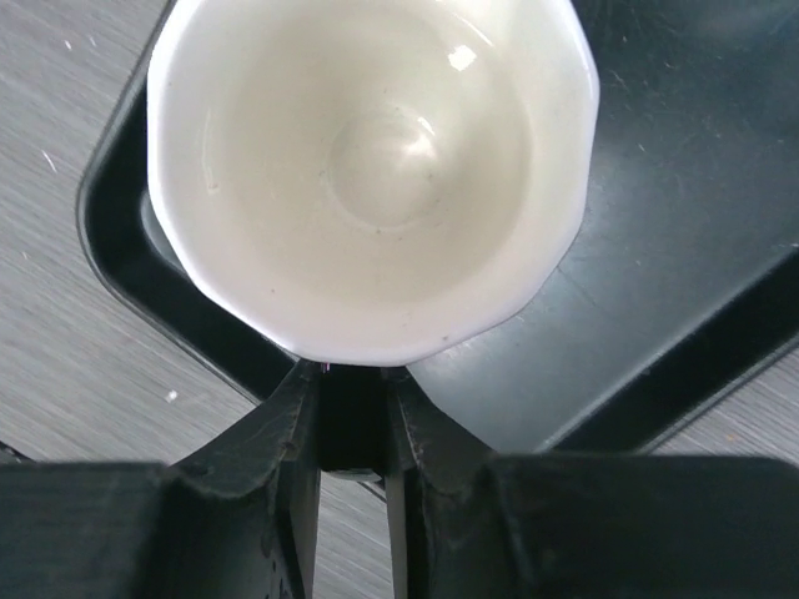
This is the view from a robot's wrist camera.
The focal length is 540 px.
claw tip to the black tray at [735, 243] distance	154 millimeters
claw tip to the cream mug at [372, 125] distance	65 millimeters
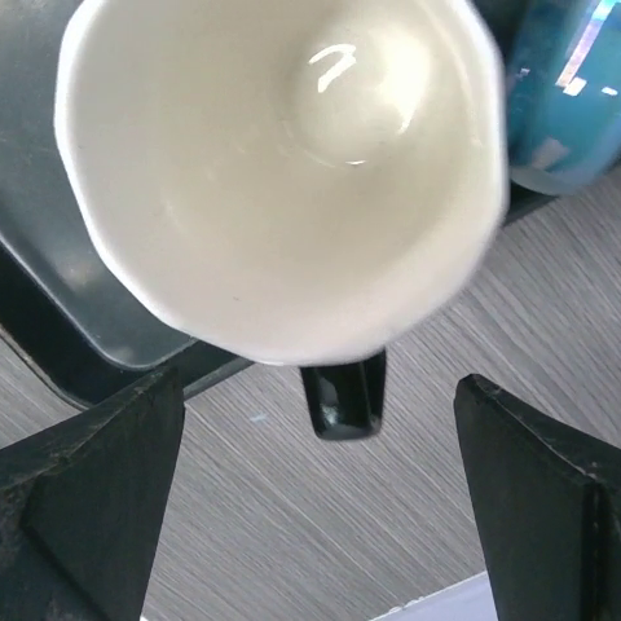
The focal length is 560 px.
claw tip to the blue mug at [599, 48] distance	98 millimeters
